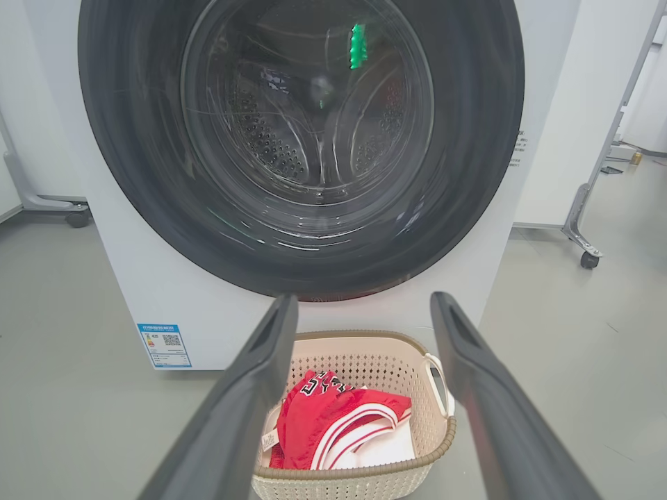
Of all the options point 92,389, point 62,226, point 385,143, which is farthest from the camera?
point 62,226

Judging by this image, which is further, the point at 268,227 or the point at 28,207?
the point at 28,207

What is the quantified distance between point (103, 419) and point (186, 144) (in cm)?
44.0

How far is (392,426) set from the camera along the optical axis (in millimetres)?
445

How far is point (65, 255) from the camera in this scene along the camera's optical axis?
82.5 centimetres

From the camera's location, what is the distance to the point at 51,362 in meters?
0.592

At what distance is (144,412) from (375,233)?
1.489 ft

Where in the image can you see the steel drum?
[274,146]

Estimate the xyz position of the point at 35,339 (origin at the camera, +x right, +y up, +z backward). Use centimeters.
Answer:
(-53.1, -15.9, -62.6)

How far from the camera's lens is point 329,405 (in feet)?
1.417

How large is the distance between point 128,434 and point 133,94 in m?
0.472

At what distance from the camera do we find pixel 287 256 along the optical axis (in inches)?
17.16

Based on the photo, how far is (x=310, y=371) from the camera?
50.3 cm

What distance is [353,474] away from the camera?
368mm

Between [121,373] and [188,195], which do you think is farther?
[121,373]

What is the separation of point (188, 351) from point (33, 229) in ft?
2.241

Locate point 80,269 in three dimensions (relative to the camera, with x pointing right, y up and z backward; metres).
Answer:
(-0.571, -0.043, -0.797)
